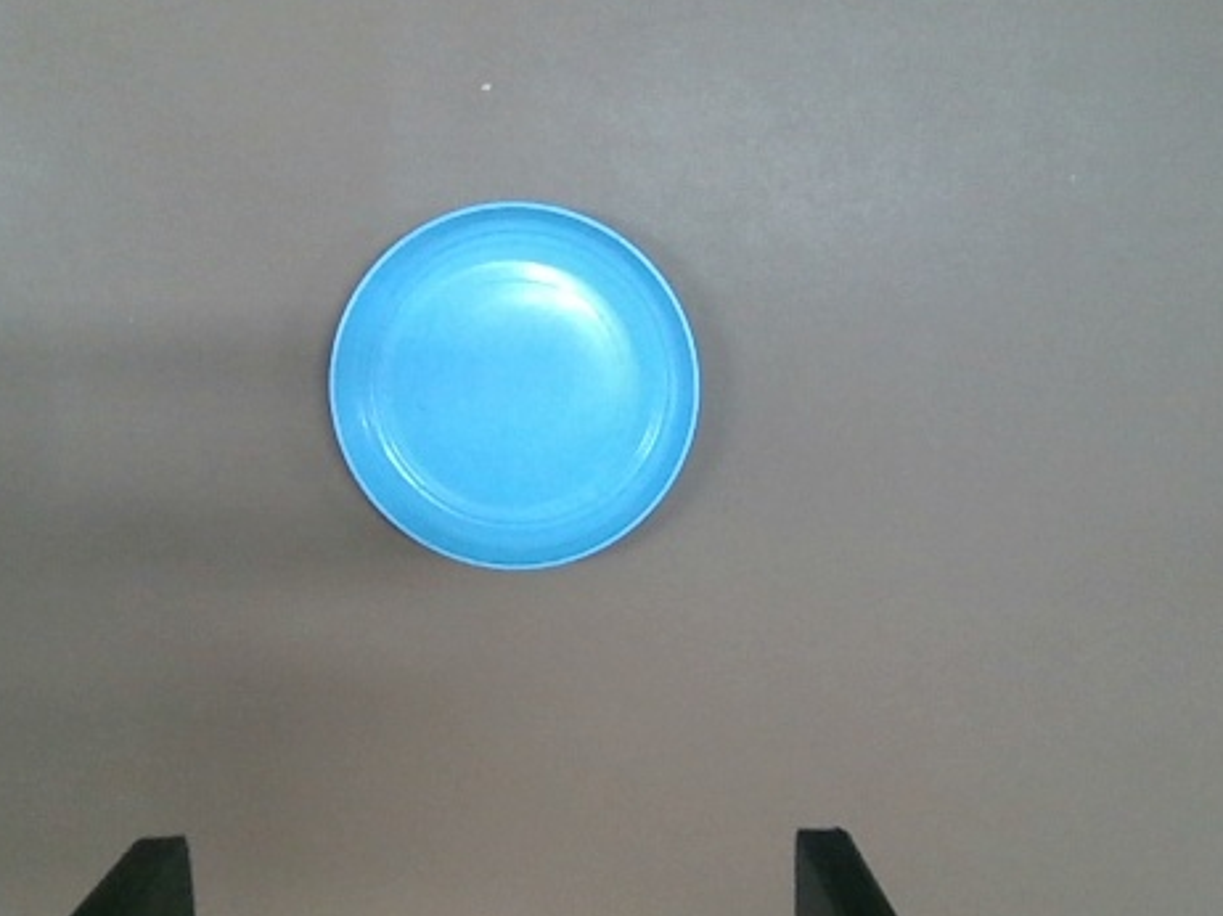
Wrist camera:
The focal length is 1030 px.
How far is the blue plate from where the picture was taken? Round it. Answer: 56 cm
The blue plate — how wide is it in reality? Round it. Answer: 20 cm
